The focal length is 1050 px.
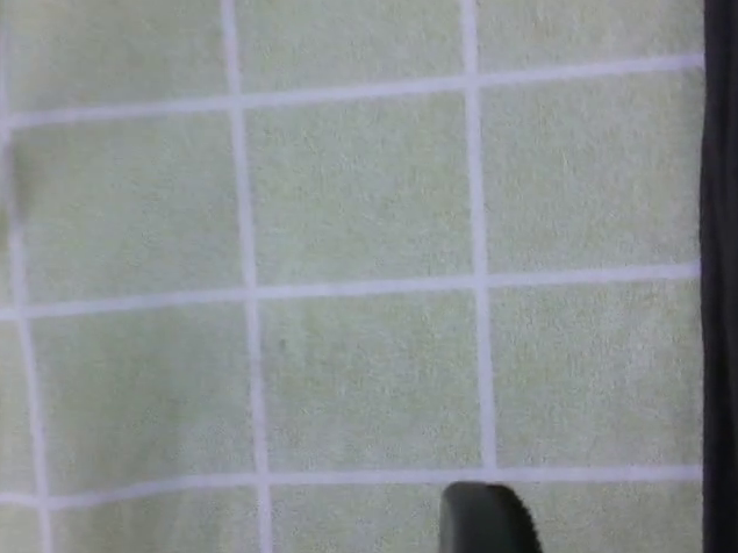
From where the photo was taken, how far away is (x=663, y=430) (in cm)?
21.4

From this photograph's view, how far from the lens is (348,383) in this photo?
0.714 ft

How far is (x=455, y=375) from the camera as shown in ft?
0.709

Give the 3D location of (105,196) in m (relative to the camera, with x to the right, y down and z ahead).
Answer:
(-0.054, -0.016, 0.210)

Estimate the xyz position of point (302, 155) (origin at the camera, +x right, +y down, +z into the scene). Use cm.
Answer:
(-1.4, -2.5, 21.4)

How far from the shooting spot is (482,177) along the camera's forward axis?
0.212 m

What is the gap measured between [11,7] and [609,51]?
116 mm

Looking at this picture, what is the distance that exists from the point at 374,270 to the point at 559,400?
0.045 meters

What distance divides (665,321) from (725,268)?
0.052 ft

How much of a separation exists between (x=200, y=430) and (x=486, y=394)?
0.060 m

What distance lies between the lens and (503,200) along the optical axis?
212 mm

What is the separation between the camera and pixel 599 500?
0.216 metres

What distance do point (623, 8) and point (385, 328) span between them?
77 millimetres

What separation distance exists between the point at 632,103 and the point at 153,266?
0.100 meters

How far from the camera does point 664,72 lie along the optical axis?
8.17 inches

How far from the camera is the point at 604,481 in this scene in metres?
0.216

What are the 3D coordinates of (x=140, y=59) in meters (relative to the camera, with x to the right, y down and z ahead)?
(-0.046, -0.043, 0.207)

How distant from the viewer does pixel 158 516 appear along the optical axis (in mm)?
220
